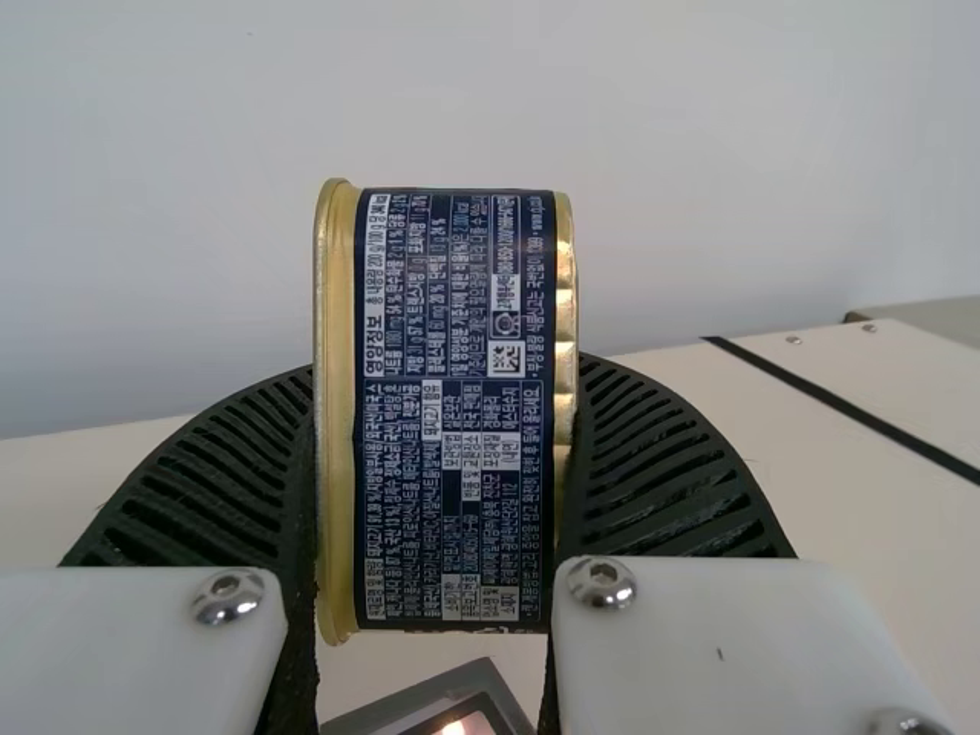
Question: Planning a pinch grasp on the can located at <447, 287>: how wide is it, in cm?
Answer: About 4.5 cm

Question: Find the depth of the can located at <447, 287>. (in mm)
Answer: About 103 mm

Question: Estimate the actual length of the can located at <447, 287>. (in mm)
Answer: About 77 mm

